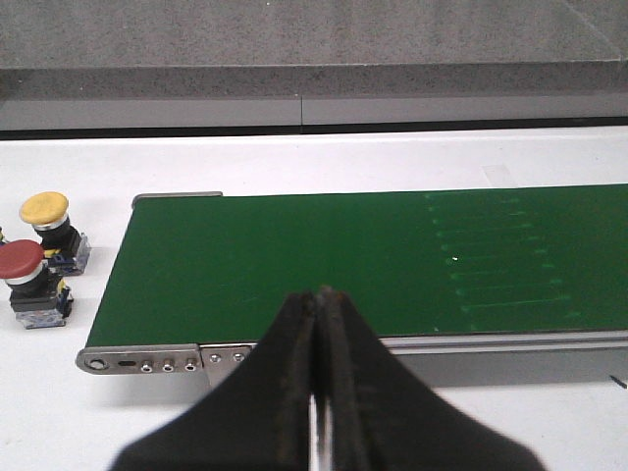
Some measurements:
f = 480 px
closest between the point at column 171, row 169 and the point at column 130, row 417: the point at column 130, row 417
the point at column 522, row 358 range from camera: 39.0 centimetres
the point at column 4, row 357 camera distance: 38.9 centimetres
the point at column 352, row 204 distance from viewpoint: 42.5 centimetres
farther item, the point at column 326, row 116 vs the point at column 234, row 276: the point at column 326, row 116
3D distance between the point at column 326, row 116 and the point at column 234, row 276: 31.1 centimetres
